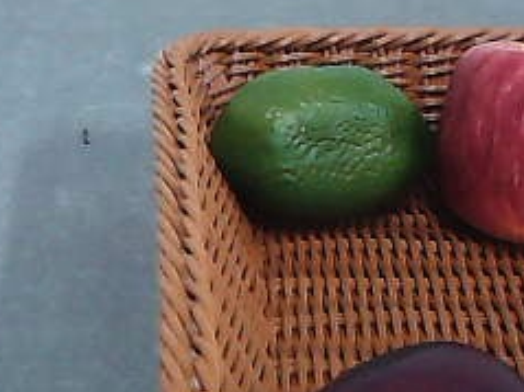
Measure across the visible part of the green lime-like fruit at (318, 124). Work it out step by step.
True size ≈ 5.7 cm
Endpoints: (313, 67), (328, 220)
Apparent size = √((328 - 313)² + (220 - 67)²) = 154 px
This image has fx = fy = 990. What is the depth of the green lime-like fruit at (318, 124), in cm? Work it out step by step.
Depth = focal length × true size / apparent size = 990 × 5.7 / 154 = 36.6 cm
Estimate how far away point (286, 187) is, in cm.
35.3
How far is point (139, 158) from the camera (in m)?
0.454
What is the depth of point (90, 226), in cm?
40.4
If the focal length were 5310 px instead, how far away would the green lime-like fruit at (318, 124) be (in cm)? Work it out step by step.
Depth = focal length × true size / apparent size = 5310 × 5.7 / 154 = 196.5 cm
